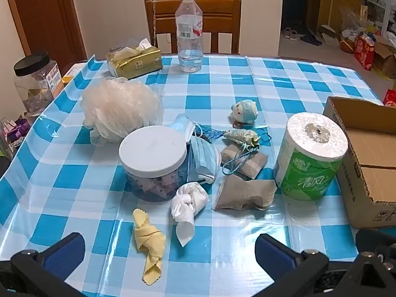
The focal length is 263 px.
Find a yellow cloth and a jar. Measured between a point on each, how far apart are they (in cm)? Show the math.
Yellow cloth: pixel (151, 246), depth ~ 33.1 cm
Jar: pixel (153, 162), depth ~ 35.8 cm
Gap in the image plane ~ 11.0 cm
Depth gap = 35.8 - 33.1 = 2.7 cm
Straight-line distance = sqrt(gap in the image plane**2 + depth gap**2) = sqrt(11.0**2 + 2.7**2) = 11.3 cm
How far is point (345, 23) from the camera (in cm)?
266.6
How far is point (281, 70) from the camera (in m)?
0.663
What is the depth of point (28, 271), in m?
0.075
